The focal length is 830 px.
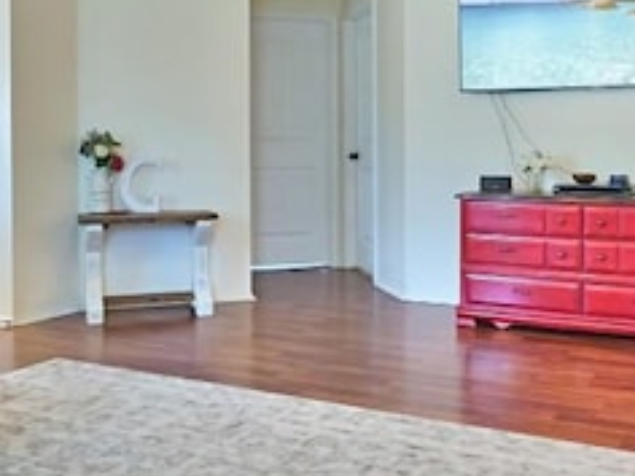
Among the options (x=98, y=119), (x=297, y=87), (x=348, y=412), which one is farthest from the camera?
(x=297, y=87)

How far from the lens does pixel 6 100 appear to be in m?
5.14

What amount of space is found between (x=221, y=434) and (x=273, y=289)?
329 cm

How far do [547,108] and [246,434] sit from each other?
9.97 feet

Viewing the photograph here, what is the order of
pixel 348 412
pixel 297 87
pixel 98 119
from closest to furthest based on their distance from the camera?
1. pixel 348 412
2. pixel 98 119
3. pixel 297 87

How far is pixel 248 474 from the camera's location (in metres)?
2.70

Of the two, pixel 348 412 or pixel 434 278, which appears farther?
pixel 434 278

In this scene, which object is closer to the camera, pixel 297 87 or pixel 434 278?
pixel 434 278

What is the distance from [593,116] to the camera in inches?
194

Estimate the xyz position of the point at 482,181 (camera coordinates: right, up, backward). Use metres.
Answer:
(1.03, 0.35, -5.03)

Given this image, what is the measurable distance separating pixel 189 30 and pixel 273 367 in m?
2.66

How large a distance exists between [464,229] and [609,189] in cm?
88

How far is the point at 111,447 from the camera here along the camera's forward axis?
117 inches

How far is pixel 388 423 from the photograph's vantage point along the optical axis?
3152mm

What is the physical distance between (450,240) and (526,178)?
681mm

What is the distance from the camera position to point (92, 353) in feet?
14.4

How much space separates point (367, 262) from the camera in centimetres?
717

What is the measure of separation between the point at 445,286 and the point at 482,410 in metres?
2.32

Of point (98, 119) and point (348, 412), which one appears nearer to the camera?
point (348, 412)

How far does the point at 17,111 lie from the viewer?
516 cm

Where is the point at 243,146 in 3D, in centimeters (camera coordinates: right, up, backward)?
(-50, 65, -581)

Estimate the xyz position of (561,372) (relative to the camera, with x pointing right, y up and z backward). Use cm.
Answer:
(115, -63, -384)

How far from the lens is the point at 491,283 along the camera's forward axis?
480 centimetres
